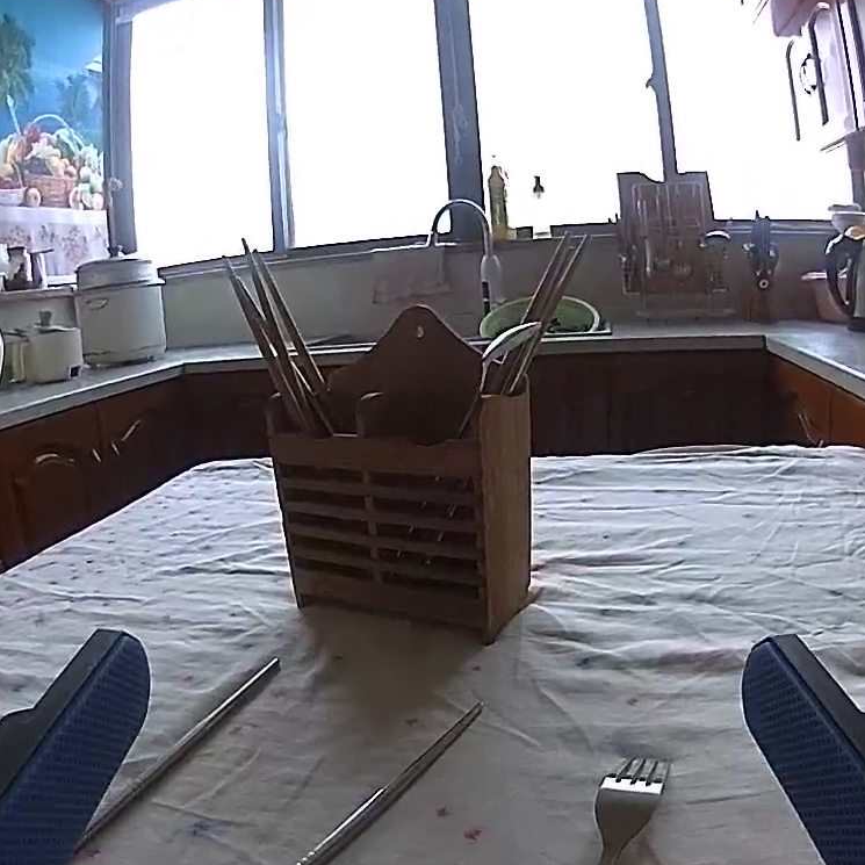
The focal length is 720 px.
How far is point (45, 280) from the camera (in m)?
1.985
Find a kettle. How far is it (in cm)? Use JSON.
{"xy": [862, 261], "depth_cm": 140.7}
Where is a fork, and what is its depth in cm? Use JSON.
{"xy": [629, 791], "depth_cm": 23.6}
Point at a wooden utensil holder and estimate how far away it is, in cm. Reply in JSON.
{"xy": [403, 530], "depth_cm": 40.5}
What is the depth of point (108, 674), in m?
0.092
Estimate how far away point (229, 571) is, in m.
0.508
